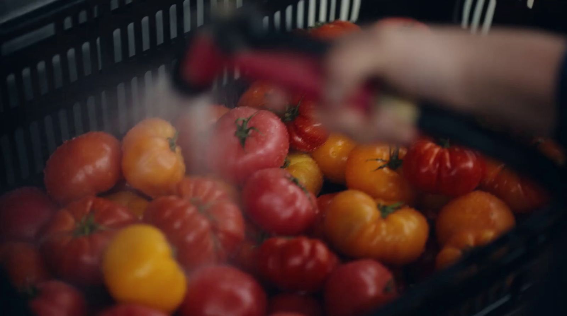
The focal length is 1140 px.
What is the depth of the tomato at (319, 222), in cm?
119.1
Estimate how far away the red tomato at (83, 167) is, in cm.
116.6
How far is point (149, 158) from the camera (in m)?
1.179
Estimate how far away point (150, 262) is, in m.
1.036
